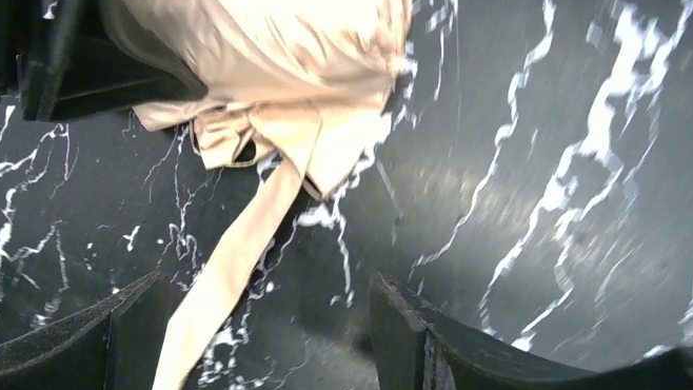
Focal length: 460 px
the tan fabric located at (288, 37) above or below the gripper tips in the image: above
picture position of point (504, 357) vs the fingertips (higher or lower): lower
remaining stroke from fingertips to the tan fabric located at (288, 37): 10 cm
